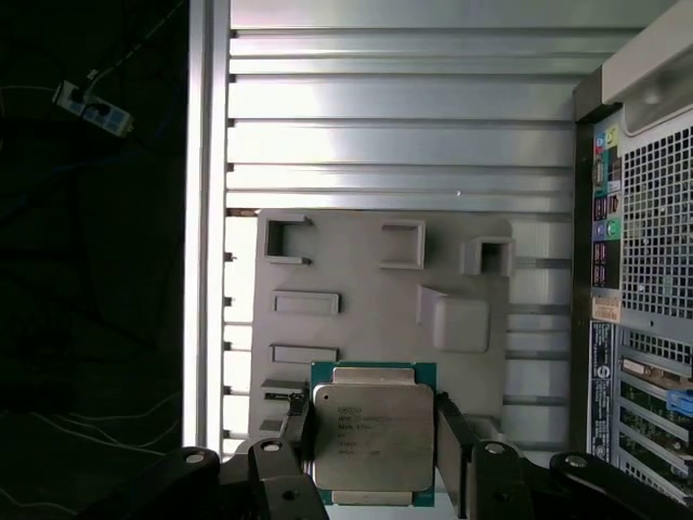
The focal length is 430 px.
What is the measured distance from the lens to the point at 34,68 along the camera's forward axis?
4.051ft

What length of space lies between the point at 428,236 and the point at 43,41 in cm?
142.9

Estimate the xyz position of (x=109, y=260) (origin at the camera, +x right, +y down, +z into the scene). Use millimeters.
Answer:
(-677, -22, 1230)

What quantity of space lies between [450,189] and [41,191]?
131.3 centimetres

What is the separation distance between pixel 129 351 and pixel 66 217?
0.43m

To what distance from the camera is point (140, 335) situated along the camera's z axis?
4.052 feet

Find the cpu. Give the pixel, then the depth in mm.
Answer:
(375, 433), 148 mm

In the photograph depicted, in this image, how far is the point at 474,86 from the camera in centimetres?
36.7

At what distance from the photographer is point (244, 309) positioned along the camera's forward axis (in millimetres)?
382

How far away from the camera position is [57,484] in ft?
4.19

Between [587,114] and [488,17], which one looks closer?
[587,114]

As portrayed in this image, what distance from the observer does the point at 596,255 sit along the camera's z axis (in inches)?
13.43

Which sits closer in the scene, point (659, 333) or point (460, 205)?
point (659, 333)

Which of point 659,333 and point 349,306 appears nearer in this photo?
point 659,333

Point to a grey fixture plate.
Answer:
[379, 293]

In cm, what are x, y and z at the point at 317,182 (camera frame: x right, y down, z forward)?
(-2.3, -7.5, 37.7)

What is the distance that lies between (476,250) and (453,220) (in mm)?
51

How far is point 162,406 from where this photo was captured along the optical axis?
4.069 feet

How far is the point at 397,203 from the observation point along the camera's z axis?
372 millimetres
